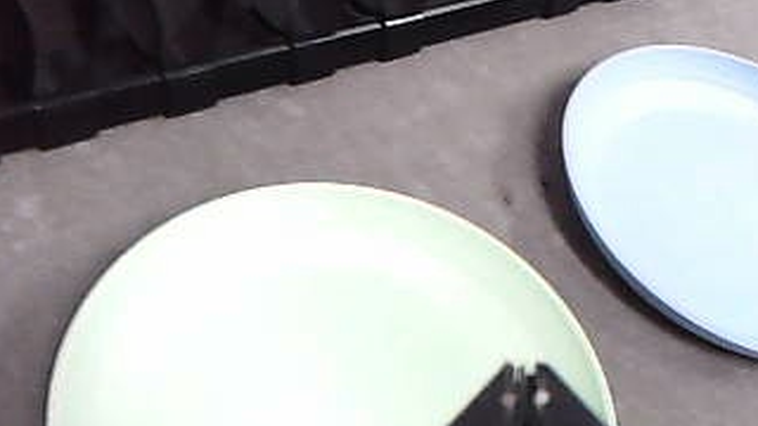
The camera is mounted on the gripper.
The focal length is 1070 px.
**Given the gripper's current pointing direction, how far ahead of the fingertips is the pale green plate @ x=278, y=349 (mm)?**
Approximately 245 millimetres.

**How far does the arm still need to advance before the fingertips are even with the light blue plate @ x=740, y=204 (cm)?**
40.4 centimetres from the fingertips.

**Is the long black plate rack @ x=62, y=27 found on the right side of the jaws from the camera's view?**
no

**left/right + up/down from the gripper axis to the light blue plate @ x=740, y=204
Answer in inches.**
To line the gripper up with the light blue plate @ x=740, y=204 in its own frame, it should move 4.4 inches right and 5.3 inches down.

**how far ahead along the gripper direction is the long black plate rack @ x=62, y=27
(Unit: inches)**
About 12.9 inches along the axis.

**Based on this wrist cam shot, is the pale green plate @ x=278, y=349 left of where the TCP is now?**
yes

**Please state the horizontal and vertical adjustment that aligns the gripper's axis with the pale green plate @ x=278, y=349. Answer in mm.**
In the gripper frame, pointing the fingers straight at the pale green plate @ x=278, y=349 calls for a shift of 94 millimetres left and 130 millimetres down.

